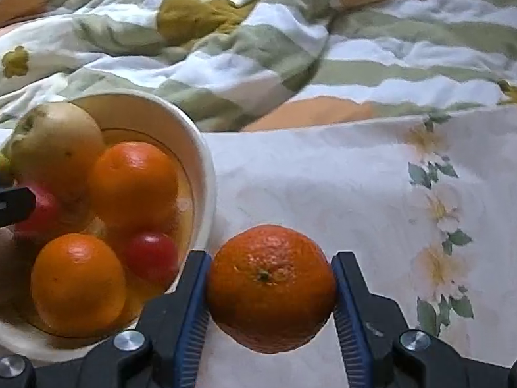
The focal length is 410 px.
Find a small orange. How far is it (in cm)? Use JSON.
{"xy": [269, 288], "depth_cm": 9.7}
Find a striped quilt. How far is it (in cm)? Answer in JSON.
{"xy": [258, 14], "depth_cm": 58.4}
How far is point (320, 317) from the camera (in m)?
0.099
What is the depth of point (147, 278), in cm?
22.2
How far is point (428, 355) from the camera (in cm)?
6.8
